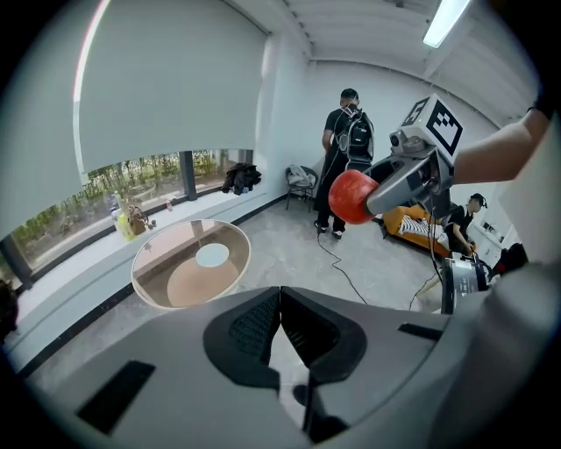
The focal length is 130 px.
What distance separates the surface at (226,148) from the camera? Estimated at 1.32 metres.
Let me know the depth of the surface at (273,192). 2.23 metres or so.
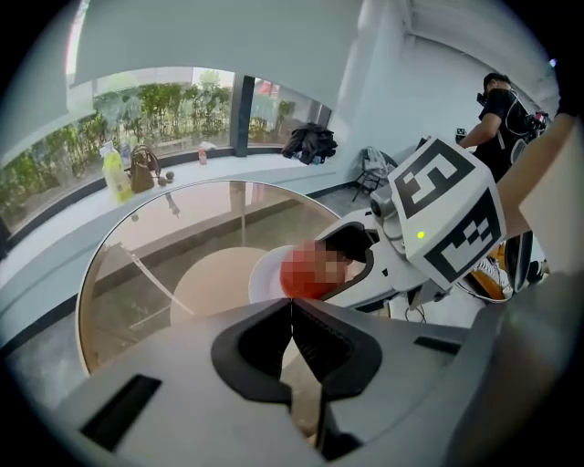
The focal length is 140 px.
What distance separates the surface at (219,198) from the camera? Estimated at 0.41 metres.
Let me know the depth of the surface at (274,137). 1.08 metres or so.
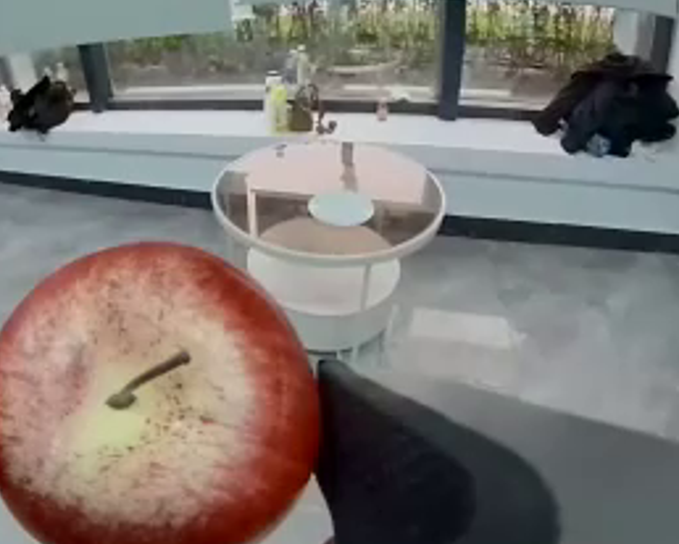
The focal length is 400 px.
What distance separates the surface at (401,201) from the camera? Estimated at 1.15 metres.
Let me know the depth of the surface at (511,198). 1.69 metres or so.
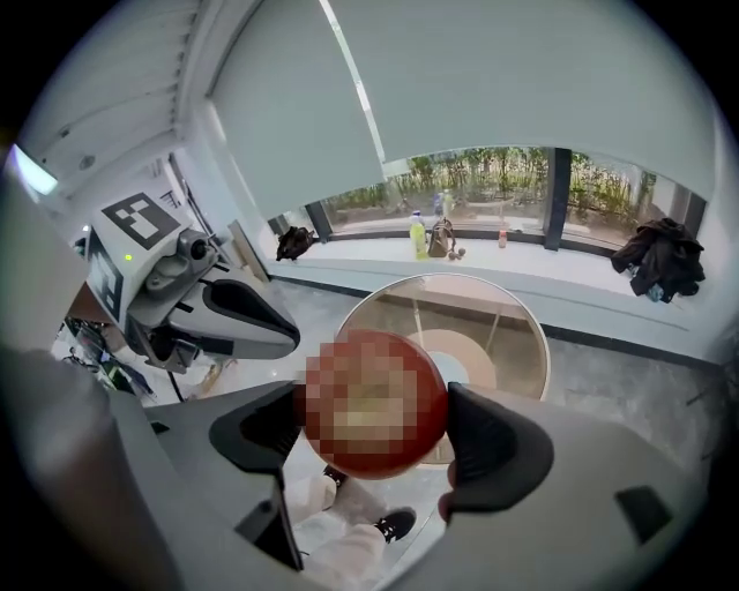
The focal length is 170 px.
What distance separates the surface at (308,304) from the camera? Estimated at 1.69 metres.
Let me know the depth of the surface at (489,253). 0.80 metres or so.
